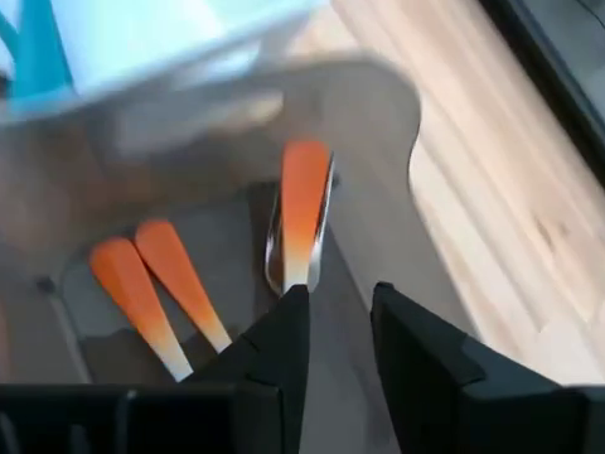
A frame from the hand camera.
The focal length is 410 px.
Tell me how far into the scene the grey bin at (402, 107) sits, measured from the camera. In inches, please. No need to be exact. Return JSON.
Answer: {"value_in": 10}
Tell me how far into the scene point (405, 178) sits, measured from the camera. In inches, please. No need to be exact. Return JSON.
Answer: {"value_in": 9}
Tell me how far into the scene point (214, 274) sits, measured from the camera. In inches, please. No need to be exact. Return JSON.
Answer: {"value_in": 7}
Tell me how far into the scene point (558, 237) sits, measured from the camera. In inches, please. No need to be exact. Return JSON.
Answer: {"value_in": 11}
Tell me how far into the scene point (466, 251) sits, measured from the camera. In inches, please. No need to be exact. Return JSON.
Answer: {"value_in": 9}
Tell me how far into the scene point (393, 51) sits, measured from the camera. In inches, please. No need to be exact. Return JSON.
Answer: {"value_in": 10}
